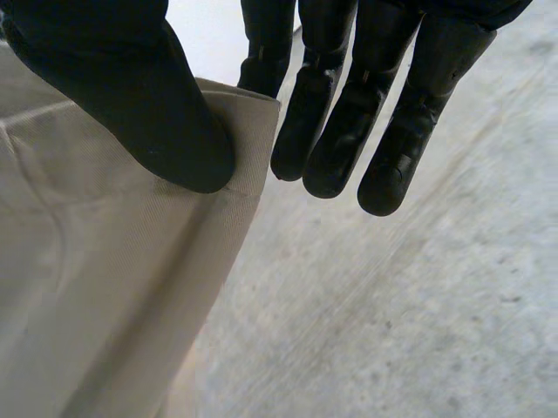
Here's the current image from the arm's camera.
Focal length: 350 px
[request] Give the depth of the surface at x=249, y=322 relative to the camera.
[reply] 23.8 in
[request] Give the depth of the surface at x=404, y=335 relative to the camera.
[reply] 20.4 in
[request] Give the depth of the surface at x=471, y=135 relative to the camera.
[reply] 25.0 in
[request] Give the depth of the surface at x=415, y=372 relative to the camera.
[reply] 19.4 in
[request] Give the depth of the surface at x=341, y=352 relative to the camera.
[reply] 21.1 in
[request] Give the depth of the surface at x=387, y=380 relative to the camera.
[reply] 19.6 in
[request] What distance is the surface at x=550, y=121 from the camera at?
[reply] 23.6 in
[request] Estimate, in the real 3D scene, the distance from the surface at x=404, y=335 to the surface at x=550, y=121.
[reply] 18.0 in
